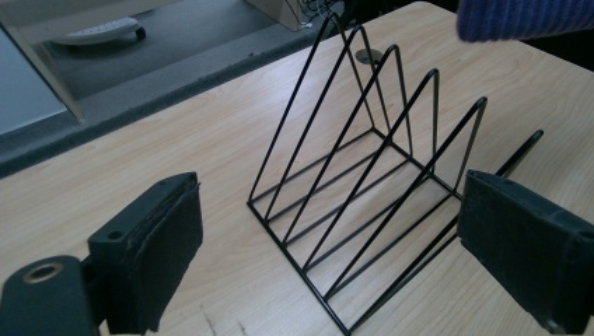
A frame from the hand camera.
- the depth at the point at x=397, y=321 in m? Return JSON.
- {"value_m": 0.257}
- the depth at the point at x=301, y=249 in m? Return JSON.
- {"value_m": 0.295}
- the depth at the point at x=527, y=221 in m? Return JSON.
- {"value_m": 0.069}
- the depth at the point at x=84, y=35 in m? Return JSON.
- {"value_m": 1.435}
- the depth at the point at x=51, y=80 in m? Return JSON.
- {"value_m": 1.092}
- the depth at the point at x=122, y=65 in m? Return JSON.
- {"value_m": 1.466}
